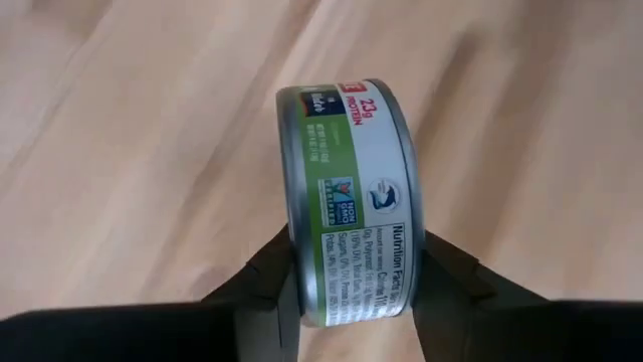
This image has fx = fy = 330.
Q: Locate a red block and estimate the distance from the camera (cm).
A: I'd need a view that shows the red block, and this one doesn't.
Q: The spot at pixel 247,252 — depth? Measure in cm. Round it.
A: 18 cm.
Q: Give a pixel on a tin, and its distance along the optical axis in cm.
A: 347,202, 8 cm
